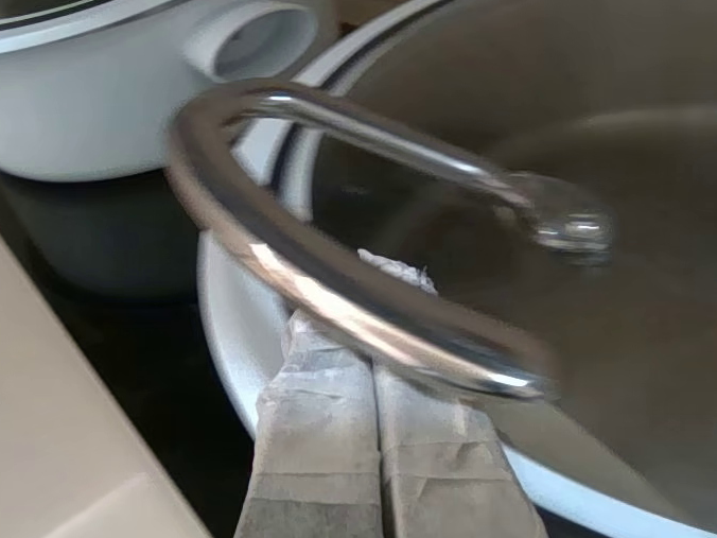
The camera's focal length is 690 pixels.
| camera-to-point (17, 82) distance | 431mm |
| straight-line distance point (173, 213) to point (16, 526) | 230mm |
| greater camera distance (point (16, 526), point (109, 335)) | Point (109, 335) |
| nearer the camera, point (701, 92) or point (173, 213) | Point (701, 92) |
| line length point (109, 335) to point (134, 264) | 63mm |
